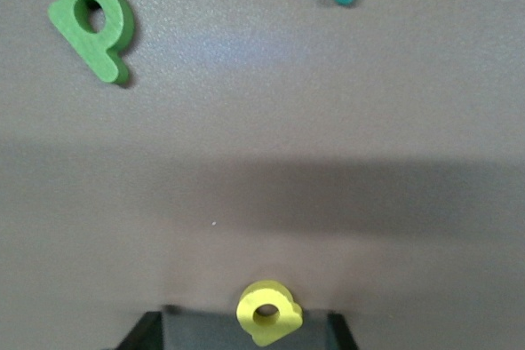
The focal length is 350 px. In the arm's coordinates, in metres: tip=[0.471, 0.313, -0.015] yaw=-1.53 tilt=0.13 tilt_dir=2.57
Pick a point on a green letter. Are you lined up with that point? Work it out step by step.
Green letter: at (95, 27)
Where the gripper would land: (246, 327)
Error right in the picture ≈ -0.053 m
Error up in the picture ≈ 0.130 m
Picture right, in the arm's axes = (cos(yaw), sin(yaw)) = (cos(-1.53), sin(-1.53)) = (0.041, -0.999)
Picture up, in the arm's axes = (-sin(yaw), cos(yaw)) = (0.999, 0.041)
Move = error right × picture right + error up × picture up = -0.053 × (0.041, -0.999) + 0.130 × (0.999, 0.041) = (0.128, 0.058) m
Goal = tip + move = (0.471, 0.313) + (0.128, 0.058) = (0.599, 0.371) m
Distance to move = √(0.128² + 0.058²) = 0.141 m
Lined up (within 0.02 m)? 0.141 ≥ 0.02, so no
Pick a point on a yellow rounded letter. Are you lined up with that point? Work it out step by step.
Yellow rounded letter: at (267, 313)
Where the gripper would land: (246, 327)
Error right in the picture ≈ 0.010 m
Error up in the picture ≈ 0.012 m
Picture right, in the arm's axes = (cos(yaw), sin(yaw)) = (cos(-1.53), sin(-1.53)) = (0.041, -0.999)
Picture up, in the arm's axes = (-sin(yaw), cos(yaw)) = (0.999, 0.041)
Move = error right × picture right + error up × picture up = 0.010 × (0.041, -0.999) + 0.012 × (0.999, 0.041) = (0.012, -0.009) m
Goal = tip + move = (0.471, 0.313) + (0.012, -0.009) = (0.483, 0.304) m
Distance to move = √(0.012² + (-0.009)²) = 0.015 m
Lined up (within 0.02 m)? 0.015 < 0.02, so yes
